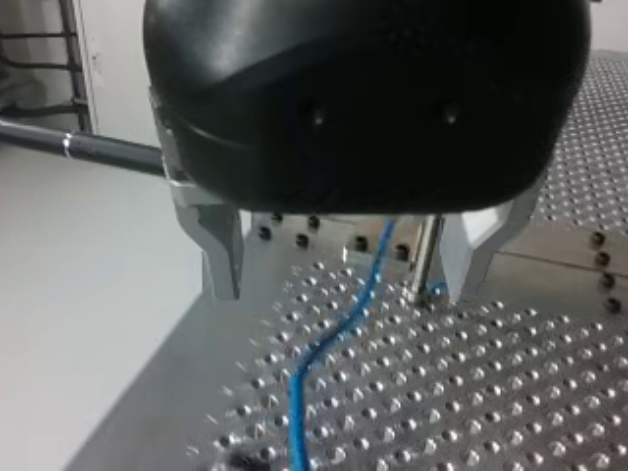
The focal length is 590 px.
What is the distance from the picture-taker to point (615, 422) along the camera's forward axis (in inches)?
12.33

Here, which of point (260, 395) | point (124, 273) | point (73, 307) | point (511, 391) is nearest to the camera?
point (260, 395)

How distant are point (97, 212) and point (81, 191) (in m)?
0.148

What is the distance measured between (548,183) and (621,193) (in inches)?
2.49

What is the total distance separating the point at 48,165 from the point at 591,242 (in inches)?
73.98

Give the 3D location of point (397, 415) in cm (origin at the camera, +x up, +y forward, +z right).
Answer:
(-9.1, 30.2, 4.2)

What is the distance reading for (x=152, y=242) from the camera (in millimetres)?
1627

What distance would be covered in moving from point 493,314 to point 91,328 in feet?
3.739

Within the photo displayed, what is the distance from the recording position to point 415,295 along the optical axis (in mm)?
384

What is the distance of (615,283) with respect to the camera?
1.382ft

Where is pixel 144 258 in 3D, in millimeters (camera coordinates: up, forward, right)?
(-60, 1567, -449)

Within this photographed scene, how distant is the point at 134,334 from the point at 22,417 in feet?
0.940

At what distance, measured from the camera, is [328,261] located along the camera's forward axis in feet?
1.374

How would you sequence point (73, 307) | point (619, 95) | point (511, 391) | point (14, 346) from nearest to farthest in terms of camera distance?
1. point (511, 391)
2. point (619, 95)
3. point (14, 346)
4. point (73, 307)

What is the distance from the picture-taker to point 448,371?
332 mm

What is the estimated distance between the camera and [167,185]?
189.9cm

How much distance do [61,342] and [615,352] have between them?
1.189m

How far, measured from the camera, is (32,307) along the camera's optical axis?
1372 millimetres

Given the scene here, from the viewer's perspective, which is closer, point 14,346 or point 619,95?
point 619,95

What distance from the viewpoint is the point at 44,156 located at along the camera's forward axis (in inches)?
79.91

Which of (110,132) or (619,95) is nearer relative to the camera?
(619,95)

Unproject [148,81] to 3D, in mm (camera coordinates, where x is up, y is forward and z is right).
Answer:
(458, 1781, -493)

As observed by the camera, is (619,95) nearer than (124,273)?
Yes
